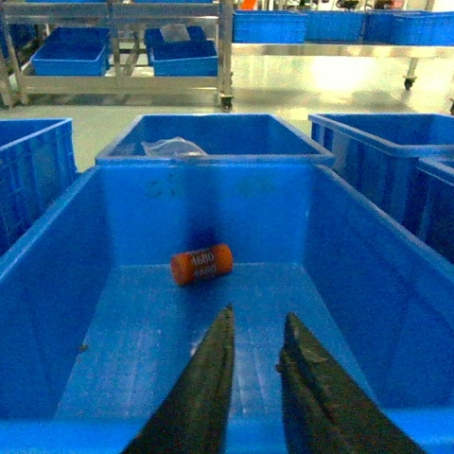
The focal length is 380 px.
Input: The crate at (376, 148) and the orange cap at (211, 262): which of them is farther from the lens?
(A) the crate
(B) the orange cap
Output: A
Input: Let me know the length of the orange cap at (211, 262).
(A) 3 in
(B) 7 in
(C) 2 in
(D) 5 in
Output: A
Input: Tell me if the orange cap at (211, 262) is wider than 0.6 in.
(A) No
(B) Yes
Output: B
